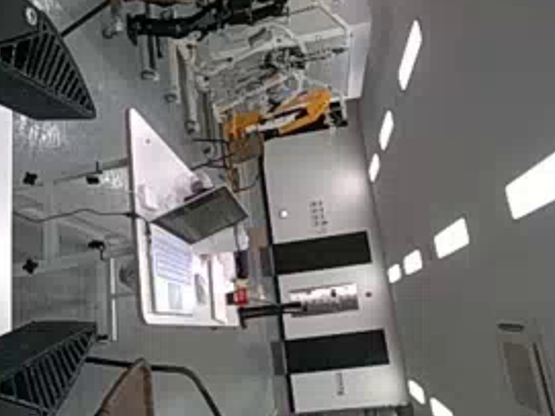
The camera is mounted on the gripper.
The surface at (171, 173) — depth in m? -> 1.5 m
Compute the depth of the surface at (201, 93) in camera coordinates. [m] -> 5.4 m
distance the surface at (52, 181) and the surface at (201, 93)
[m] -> 4.3 m
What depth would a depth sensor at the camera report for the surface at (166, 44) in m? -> 4.3 m
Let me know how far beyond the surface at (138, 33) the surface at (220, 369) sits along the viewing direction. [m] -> 1.3 m
